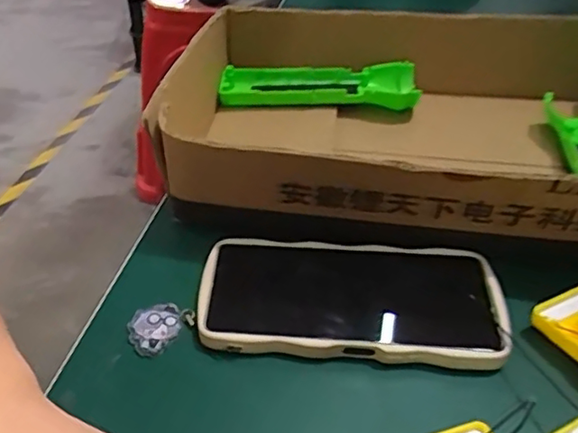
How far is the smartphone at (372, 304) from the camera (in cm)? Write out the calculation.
Opposite edges: (199, 288), (509, 314)
Real span across the line of sight ≈ 18.1 cm
Apparent span = √((509 − 199)² + (314 − 288)²) = 311 px
Focal length ≈ 610 px
Depth = focal length × real span ÷ apparent span = 610 × 18.1 ÷ 311 = 35.5 cm
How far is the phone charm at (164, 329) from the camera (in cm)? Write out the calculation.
Opposite edges: (127, 324), (194, 324)
Real span across the line of sight ≈ 3.9 cm
Apparent span = 194 − 127 = 67 px
Depth = focal length × real span ÷ apparent span = 610 × 3.9 ÷ 67 = 35.5 cm
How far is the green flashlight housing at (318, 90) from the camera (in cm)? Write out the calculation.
Opposite edges: (217, 88), (419, 90)
Real span across the line of sight ≈ 17.4 cm
Apparent span = √((419 − 217)² + (90 − 88)²) = 202 px
Depth = focal length × real span ÷ apparent span = 610 × 17.4 ÷ 202 = 52.5 cm
